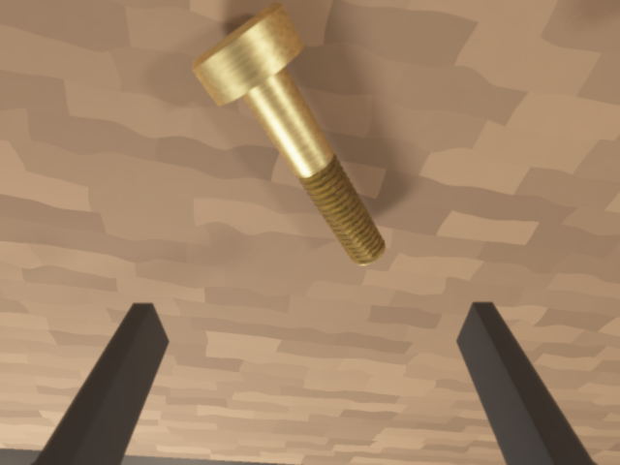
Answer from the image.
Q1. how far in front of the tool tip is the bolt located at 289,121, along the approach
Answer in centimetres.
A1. 5.8cm.

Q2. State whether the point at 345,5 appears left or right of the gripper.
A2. The answer is right.

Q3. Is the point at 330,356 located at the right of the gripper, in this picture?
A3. Yes

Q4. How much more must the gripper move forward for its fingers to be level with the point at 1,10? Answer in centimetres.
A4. Around 8.5cm to go.

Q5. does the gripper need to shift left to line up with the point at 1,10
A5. Yes

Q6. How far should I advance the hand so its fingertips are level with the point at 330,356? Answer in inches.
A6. About 3.5in along the axis.

